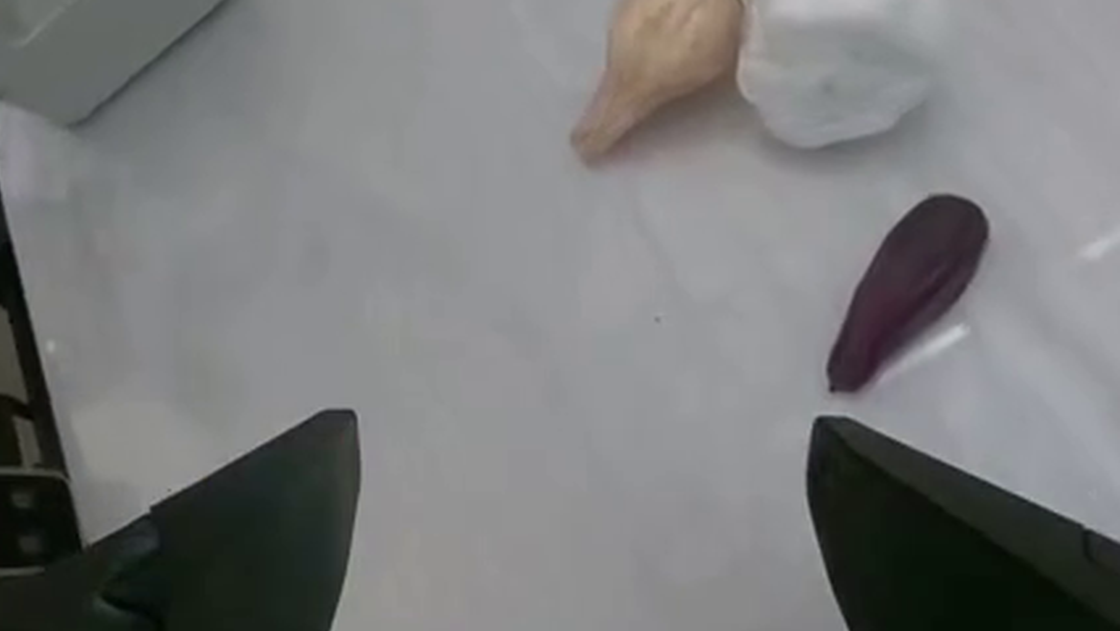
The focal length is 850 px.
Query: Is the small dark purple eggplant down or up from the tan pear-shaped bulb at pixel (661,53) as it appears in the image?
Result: down
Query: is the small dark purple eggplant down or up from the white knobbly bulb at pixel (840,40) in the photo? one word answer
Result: down
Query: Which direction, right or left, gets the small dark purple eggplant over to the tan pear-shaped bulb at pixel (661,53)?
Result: left
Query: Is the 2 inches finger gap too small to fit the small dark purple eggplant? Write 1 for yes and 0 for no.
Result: 0
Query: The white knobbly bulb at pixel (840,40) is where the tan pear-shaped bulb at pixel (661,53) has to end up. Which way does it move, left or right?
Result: right
